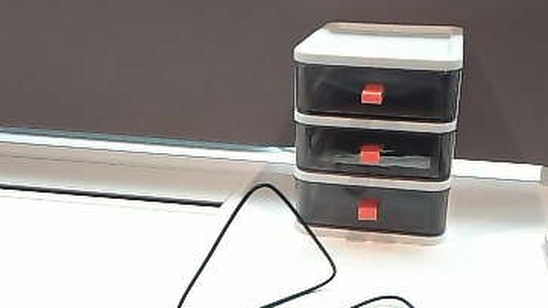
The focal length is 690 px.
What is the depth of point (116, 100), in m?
0.754
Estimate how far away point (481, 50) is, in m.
0.662
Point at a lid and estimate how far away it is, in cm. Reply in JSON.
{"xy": [342, 43], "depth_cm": 56.6}
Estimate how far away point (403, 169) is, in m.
0.551
